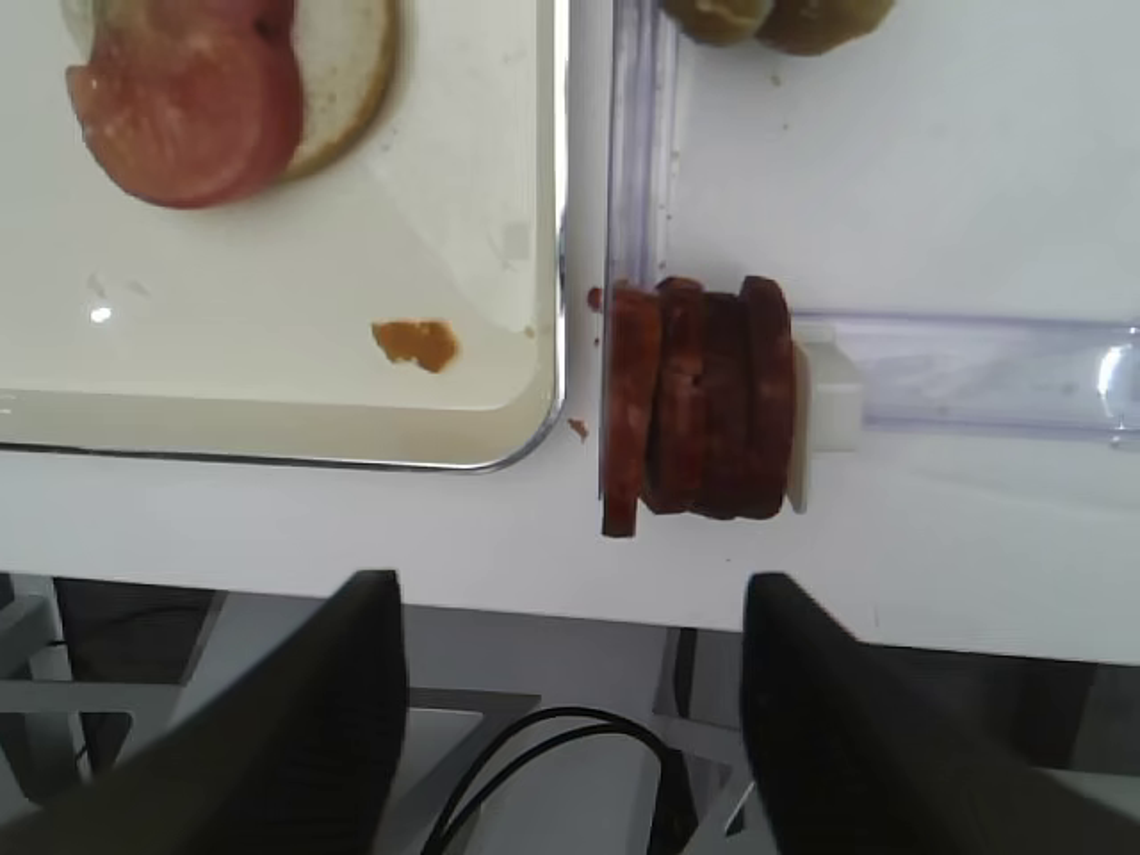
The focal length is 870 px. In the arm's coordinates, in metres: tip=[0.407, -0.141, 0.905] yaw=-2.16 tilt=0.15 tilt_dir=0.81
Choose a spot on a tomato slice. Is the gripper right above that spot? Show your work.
Tomato slice: at (187, 102)
Where the gripper would land: (619, 406)
Gap right in the image ≈ -0.117 m
Gap up in the image ≈ 0.059 m
Image right, in the arm's axes = (cos(yaw), sin(yaw)) = (cos(-2.16), sin(-2.16)) = (-0.556, -0.831)
Image up, in the arm's axes = (-sin(yaw), cos(yaw)) = (0.831, -0.556)
Move = gap right * image right + gap up * image up = -0.117 * (-0.556, -0.831) + 0.059 * (0.831, -0.556) = (0.114, 0.064) m
New position = tip + move = (0.407, -0.141) + (0.114, 0.064) = (0.521, -0.077) m
Distance to move = sqrt(0.114^2 + 0.064^2) = 0.131 m
Lined up (within 0.02 m)? 0.131 >= 0.02, so no
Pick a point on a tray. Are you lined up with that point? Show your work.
Tray: at (203, 333)
Where the gripper would land: (619, 406)
Gap right in the image ≈ -0.134 m
Gap up in the image ≈ -0.009 m, ignoring height (the point only appears above the landing spot because of the viewpoint)
Image right, in the arm's axes = (cos(yaw), sin(yaw)) = (cos(-2.16), sin(-2.16)) = (-0.556, -0.831)
Image up, in the arm's axes = (-sin(yaw), cos(yaw)) = (0.831, -0.556)
Move = gap right * image right + gap up * image up = -0.134 * (-0.556, -0.831) + (-0.009) * (0.831, -0.556) = (0.067, 0.116) m
New position = tip + move = (0.407, -0.141) + (0.067, 0.116) = (0.474, -0.025) m
Distance to move = sqrt(0.067^2 + 0.116^2) = 0.134 m
Lined up (within 0.02 m)? 0.134 >= 0.02, so no
